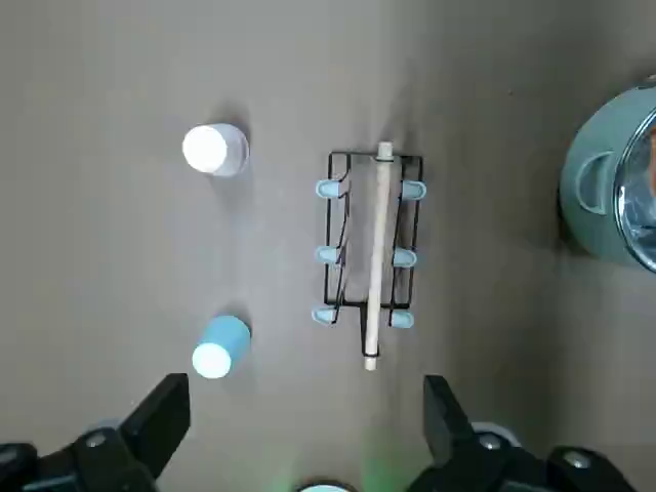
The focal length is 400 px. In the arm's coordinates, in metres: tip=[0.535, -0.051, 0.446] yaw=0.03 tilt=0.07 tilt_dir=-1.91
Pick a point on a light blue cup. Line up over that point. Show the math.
Light blue cup: pixel (223, 343)
Going straight down, the gripper lands at: (333, 246)
Offset right in the picture ≈ -0.160 m
Offset up in the picture ≈ -0.156 m
Picture right, in the arm's axes = (cos(yaw), sin(yaw)) = (cos(0.03), sin(0.03)) = (1.000, 0.030)
Picture up, in the arm's axes = (-sin(yaw), cos(yaw)) = (-0.030, 1.000)
Move = offset right · picture right + offset up · picture up = -0.160 · (1.000, 0.030) + (-0.156) · (-0.030, 1.000) = (-0.155, -0.161) m
Goal = tip + move = (0.535, -0.051) + (-0.155, -0.161) = (0.380, -0.212) m
Length of the move = √((-0.155)² + (-0.161)²) = 0.223 m
Lined up before the move (within 0.02 m)? 0.223 ≥ 0.02, so no
